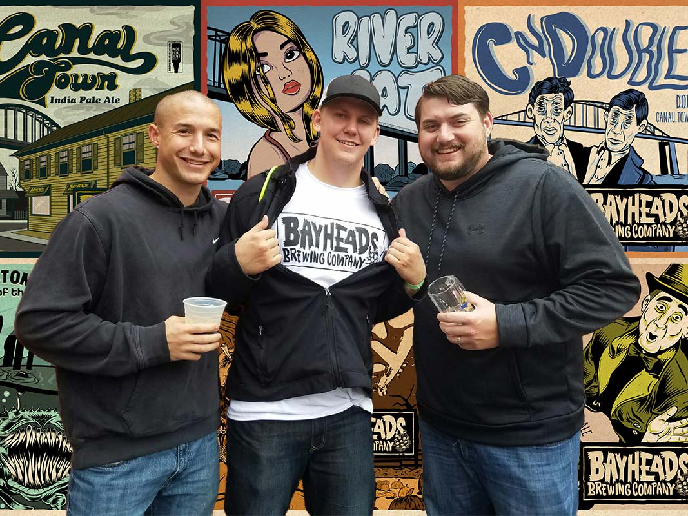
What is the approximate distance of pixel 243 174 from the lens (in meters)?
3.50

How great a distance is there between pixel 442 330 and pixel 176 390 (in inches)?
41.0

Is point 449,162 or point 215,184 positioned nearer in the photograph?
point 449,162

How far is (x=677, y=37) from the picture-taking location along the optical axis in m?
3.57

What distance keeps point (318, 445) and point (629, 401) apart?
2396 mm

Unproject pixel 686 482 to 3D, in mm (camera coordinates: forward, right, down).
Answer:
(3618, 2235, 1468)

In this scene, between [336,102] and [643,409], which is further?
[643,409]

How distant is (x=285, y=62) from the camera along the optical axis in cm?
351

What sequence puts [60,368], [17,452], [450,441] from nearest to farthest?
[60,368]
[450,441]
[17,452]

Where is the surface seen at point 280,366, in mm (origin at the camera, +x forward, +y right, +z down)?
(2146, -251, 427)

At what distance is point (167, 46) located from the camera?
349cm

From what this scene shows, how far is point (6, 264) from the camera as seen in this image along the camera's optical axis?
3.50 meters

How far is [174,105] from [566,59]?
2635 mm

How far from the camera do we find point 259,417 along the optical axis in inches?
84.9

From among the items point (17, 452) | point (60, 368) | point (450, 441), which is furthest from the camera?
point (17, 452)

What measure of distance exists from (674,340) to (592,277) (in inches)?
78.9

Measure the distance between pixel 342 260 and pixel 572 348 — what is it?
1.01 meters

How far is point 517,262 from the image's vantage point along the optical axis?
84.7 inches

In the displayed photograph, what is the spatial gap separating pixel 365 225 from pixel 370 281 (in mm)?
238

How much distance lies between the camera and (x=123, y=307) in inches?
76.2

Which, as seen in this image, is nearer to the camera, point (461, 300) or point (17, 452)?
point (461, 300)

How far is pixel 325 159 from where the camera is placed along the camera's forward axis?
2305mm

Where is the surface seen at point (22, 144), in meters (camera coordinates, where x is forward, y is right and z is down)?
(3.56, -2.14, -0.76)
